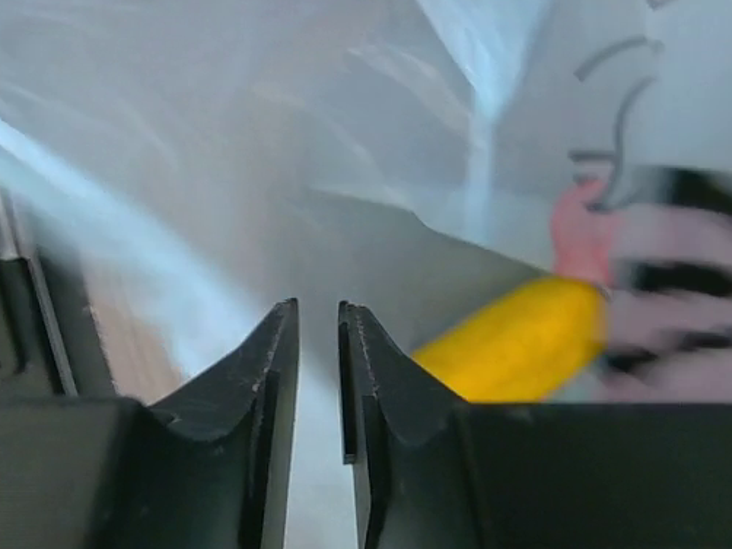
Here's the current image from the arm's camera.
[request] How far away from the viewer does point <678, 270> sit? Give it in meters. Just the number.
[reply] 0.294
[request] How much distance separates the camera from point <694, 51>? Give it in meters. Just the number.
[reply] 0.291
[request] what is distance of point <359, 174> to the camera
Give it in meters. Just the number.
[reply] 0.314
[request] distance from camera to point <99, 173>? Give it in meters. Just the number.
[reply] 0.334
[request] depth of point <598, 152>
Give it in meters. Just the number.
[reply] 0.299
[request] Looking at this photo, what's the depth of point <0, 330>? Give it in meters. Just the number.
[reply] 0.331
